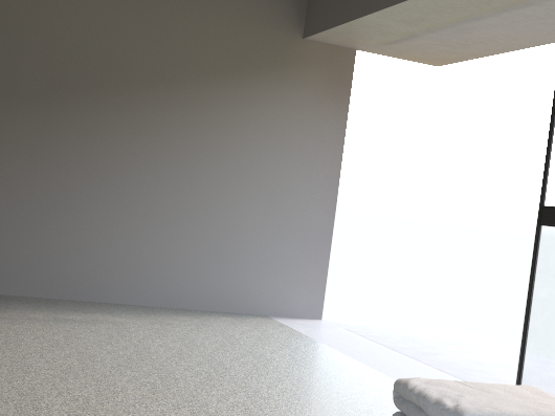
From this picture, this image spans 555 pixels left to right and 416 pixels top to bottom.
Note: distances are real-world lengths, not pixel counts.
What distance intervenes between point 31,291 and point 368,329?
2645 mm

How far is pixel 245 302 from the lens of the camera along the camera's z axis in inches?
302

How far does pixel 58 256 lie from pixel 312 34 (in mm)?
2639

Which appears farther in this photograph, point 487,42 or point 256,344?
point 487,42

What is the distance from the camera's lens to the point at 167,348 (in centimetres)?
556

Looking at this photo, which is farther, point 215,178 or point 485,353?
point 215,178

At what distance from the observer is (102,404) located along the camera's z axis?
397 centimetres

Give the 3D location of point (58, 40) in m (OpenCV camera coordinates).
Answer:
(-1.63, -1.25, 7.14)

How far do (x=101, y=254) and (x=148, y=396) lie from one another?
322 centimetres

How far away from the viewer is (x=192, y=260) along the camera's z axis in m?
7.53

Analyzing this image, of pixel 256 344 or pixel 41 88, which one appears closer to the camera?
pixel 256 344

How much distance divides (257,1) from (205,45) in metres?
0.57

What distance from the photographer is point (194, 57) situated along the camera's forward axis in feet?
24.5

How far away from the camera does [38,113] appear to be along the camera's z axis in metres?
7.12

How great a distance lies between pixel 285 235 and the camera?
776 cm

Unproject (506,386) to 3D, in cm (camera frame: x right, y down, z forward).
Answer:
(45, 35, 178)

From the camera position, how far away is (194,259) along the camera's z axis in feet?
24.7

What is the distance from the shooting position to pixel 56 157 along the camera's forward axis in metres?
7.17

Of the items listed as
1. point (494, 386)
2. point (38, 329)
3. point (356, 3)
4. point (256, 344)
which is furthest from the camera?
point (356, 3)

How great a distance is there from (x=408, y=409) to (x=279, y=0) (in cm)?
632

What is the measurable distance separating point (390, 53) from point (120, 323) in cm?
324

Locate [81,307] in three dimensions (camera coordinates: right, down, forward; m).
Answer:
(-1.42, 0.72, 6.90)

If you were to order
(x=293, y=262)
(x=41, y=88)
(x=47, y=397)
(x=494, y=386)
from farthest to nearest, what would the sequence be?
(x=293, y=262)
(x=41, y=88)
(x=47, y=397)
(x=494, y=386)
